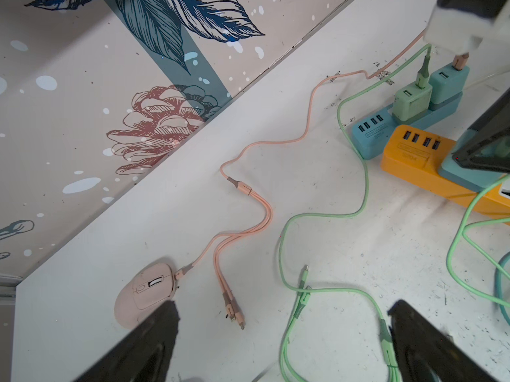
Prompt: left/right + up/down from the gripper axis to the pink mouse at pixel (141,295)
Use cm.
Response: Left 21 cm / down 20 cm.

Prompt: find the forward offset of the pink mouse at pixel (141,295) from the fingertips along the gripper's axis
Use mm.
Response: 161 mm.

